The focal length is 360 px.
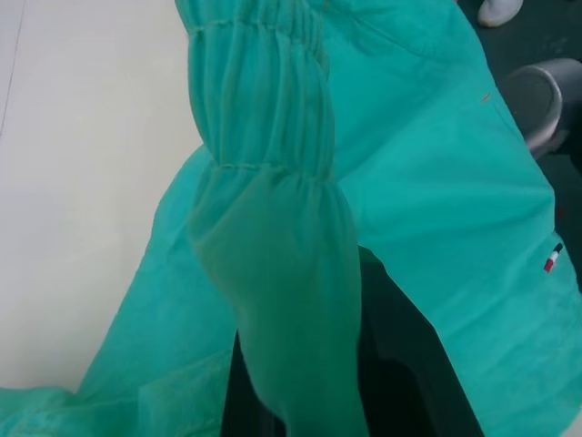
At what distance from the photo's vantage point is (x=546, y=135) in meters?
0.295

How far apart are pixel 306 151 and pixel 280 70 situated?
0.017m

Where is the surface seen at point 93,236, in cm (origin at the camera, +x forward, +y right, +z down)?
(25.1, -14.0, 1.1)

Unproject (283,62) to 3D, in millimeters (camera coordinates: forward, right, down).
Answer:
(68, -2, -30)

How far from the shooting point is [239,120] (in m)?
0.065

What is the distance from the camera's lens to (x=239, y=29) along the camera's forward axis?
0.220 ft

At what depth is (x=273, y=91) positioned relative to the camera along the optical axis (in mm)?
68

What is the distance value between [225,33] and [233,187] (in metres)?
0.032

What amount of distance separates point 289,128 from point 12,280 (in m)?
0.279

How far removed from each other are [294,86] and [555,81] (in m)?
0.334

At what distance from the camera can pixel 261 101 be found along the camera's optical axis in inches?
2.64

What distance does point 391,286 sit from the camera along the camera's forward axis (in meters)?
0.068

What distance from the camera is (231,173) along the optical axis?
63 mm

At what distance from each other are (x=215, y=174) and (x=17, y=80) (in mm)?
389

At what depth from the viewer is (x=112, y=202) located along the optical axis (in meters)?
0.258

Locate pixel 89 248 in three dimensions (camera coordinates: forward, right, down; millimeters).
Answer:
(248, -141, 19)

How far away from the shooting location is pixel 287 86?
0.223 ft
